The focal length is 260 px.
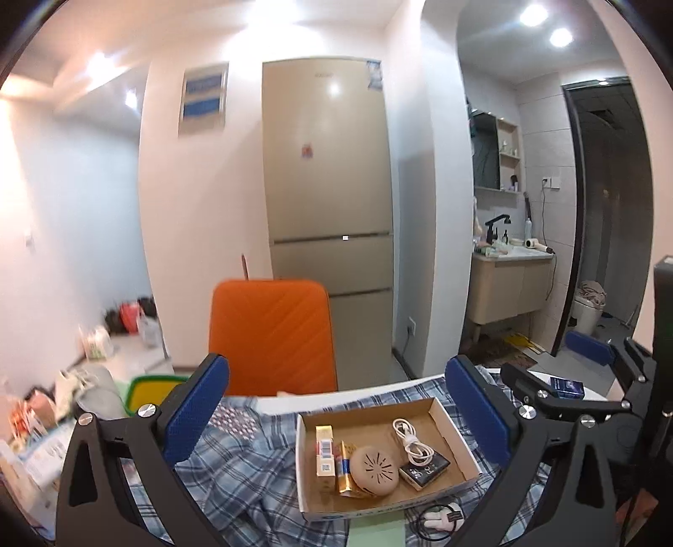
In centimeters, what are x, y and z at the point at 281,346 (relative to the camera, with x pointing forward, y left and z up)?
(66.1, 14.3, -17.5)

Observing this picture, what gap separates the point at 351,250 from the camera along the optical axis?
1048 millimetres

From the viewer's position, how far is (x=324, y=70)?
2.662ft

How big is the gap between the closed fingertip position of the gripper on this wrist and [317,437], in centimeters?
25.7

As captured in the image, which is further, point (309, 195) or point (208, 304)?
point (208, 304)

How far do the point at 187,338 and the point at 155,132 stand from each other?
56.07 inches

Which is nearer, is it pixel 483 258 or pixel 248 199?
pixel 483 258

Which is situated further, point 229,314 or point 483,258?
point 483,258

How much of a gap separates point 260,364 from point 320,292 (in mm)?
266

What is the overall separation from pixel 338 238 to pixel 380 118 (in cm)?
55.0

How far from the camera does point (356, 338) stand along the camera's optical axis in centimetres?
116.6

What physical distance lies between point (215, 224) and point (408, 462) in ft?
4.902

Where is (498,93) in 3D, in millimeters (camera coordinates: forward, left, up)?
(1375, -1336, 1541)

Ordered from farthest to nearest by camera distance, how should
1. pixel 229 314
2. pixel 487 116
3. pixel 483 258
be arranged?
pixel 487 116 → pixel 483 258 → pixel 229 314

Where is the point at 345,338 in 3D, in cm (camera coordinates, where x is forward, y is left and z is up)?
(115.5, -4.8, -25.9)

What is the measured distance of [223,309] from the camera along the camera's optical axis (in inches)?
26.47

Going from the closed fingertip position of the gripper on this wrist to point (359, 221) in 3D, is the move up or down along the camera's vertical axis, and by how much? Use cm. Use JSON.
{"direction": "up", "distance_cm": 27.6}

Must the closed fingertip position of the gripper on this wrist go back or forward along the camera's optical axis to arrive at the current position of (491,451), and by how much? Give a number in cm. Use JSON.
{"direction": "back", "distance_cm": 7.1}

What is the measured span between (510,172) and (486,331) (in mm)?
1326

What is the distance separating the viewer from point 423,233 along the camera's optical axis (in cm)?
129.1

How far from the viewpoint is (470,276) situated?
1.365 metres

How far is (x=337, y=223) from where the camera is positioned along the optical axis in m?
1.007

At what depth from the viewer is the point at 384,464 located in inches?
11.42

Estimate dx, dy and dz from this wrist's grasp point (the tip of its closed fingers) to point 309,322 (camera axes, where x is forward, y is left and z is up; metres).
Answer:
(0.513, 0.065, -0.071)

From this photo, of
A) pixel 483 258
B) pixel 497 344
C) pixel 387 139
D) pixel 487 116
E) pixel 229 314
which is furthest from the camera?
pixel 497 344

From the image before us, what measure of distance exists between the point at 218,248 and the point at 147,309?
1.655 metres

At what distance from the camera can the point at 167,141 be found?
1.183 meters
